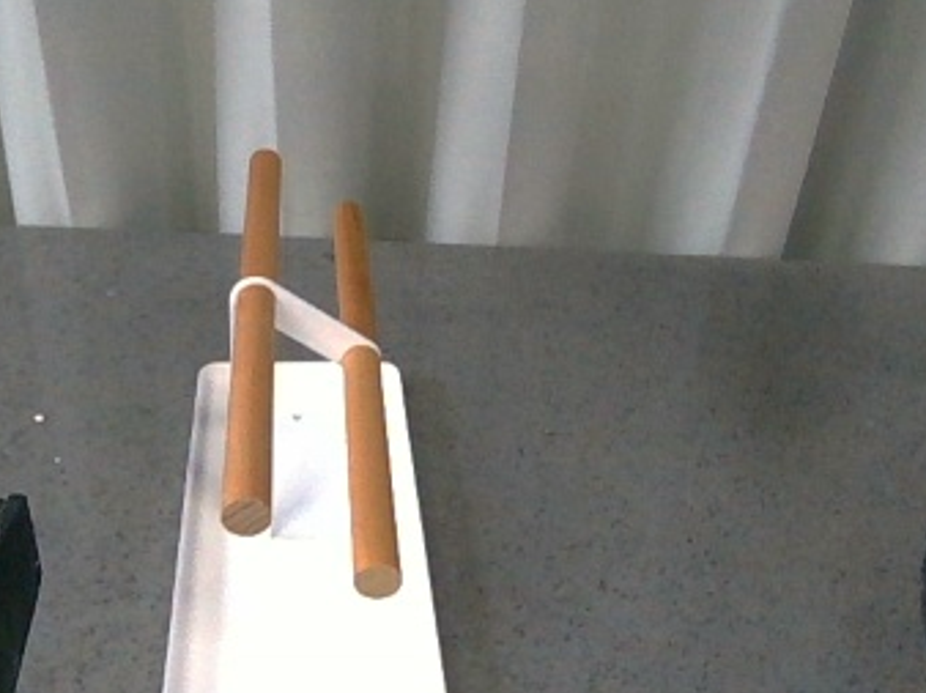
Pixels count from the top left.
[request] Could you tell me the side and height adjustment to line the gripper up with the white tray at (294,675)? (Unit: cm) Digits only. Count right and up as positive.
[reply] -3.8, -25.9
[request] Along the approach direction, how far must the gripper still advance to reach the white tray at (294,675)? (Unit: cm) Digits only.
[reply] 21.7
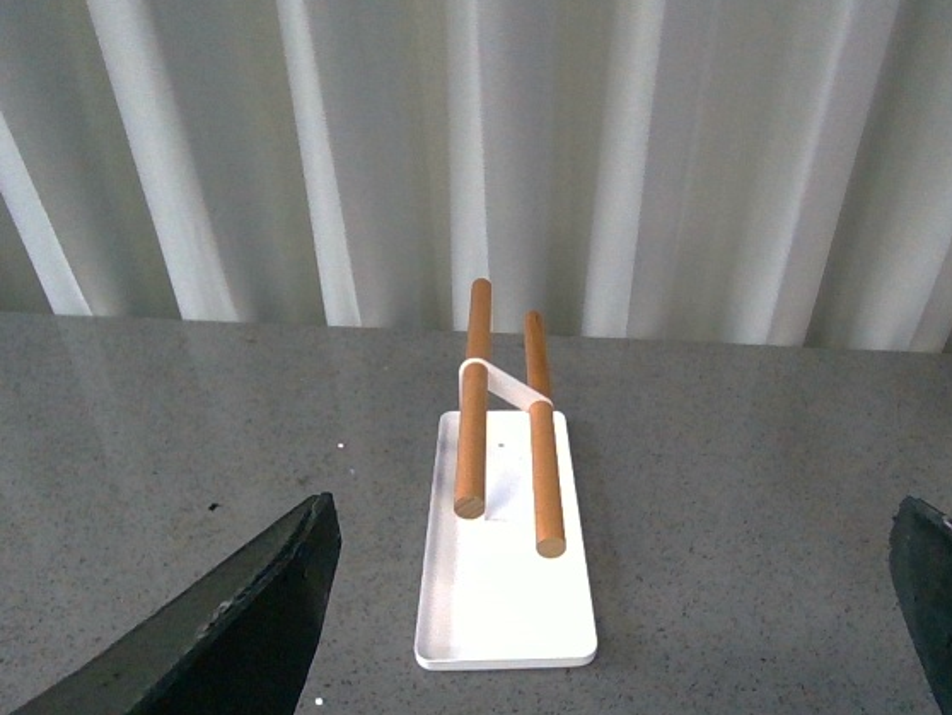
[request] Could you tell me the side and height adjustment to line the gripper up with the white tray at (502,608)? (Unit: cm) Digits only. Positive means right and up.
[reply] -3.5, -26.0
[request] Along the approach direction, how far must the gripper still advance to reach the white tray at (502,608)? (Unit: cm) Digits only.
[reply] 21.5
